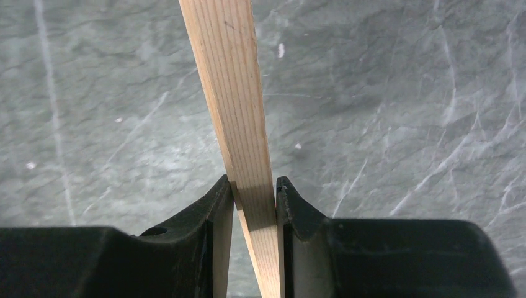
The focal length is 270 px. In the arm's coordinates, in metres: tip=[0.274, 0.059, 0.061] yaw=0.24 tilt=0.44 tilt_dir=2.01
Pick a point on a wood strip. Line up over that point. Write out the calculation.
Wood strip: pixel (218, 18)
Going straight down, the gripper lands at: (257, 181)
Error right in the image ≈ -0.007 m
Error up in the image ≈ 0.081 m
Image right, in the arm's axes = (cos(yaw), sin(yaw)) = (cos(0.24), sin(0.24)) = (0.971, 0.238)
Image up, in the arm's axes = (-sin(yaw), cos(yaw)) = (-0.238, 0.971)
Move = error right * image right + error up * image up = -0.007 * (0.971, 0.238) + 0.081 * (-0.238, 0.971) = (-0.026, 0.077) m
Goal = tip + move = (0.274, 0.059) + (-0.026, 0.077) = (0.248, 0.136) m
Distance to move = sqrt((-0.026)^2 + 0.077^2) = 0.081 m
Lined up before moving (within 0.02 m)? 0.081 >= 0.02, so no
